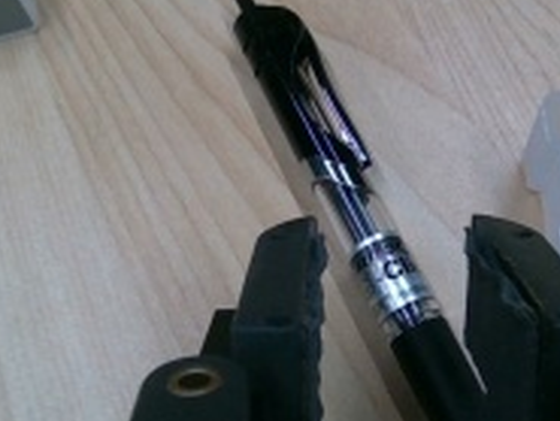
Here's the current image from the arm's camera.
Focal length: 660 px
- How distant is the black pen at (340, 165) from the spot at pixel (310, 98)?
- 1.9 centimeters.
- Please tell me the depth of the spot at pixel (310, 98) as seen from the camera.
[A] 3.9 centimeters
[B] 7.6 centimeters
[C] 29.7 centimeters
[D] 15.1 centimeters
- D
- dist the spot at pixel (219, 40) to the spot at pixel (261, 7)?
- 1.4 centimeters.
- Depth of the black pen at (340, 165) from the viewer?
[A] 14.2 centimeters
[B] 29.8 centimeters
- A
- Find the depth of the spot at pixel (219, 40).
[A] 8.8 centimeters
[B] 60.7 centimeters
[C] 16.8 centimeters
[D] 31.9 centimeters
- C
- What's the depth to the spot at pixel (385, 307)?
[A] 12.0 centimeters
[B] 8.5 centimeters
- A
